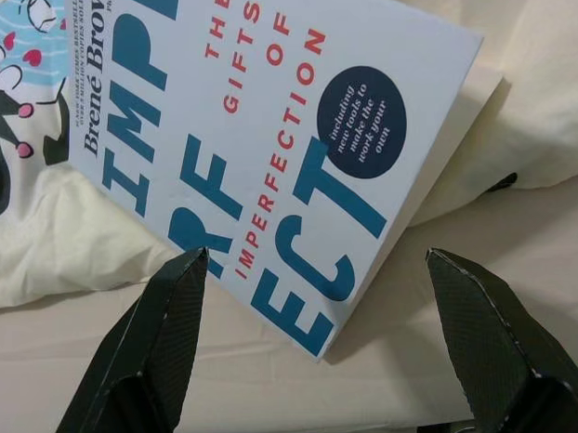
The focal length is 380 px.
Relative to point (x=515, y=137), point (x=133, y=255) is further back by 3.1 inches.
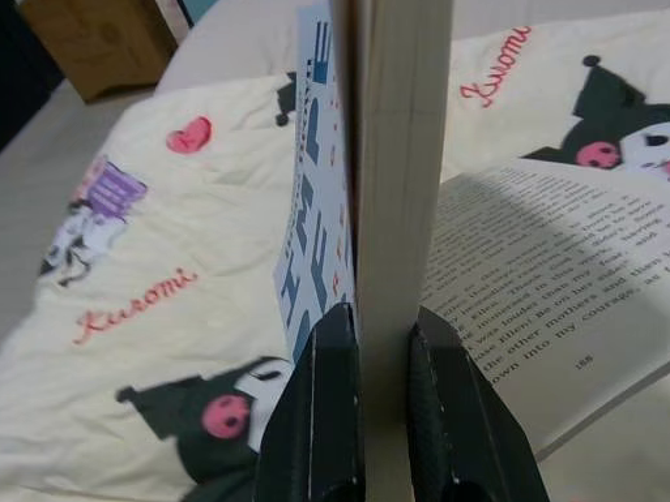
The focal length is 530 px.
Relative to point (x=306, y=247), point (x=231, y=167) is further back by 20.3 inches.
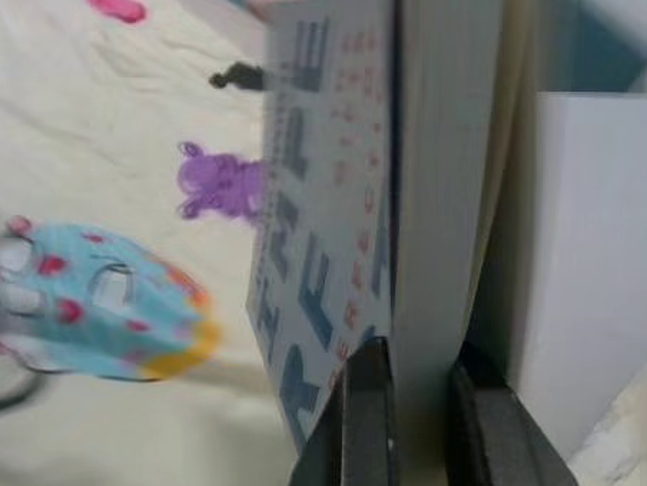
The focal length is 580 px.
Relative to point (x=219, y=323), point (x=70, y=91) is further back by 6.7 inches.
